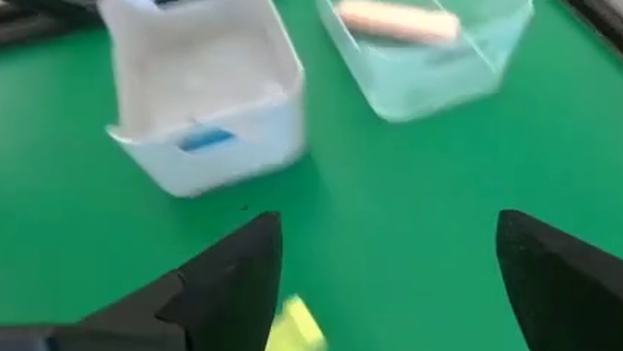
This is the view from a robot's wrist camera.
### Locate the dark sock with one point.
Not in view.

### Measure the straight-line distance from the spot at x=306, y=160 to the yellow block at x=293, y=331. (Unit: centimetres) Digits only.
14.3

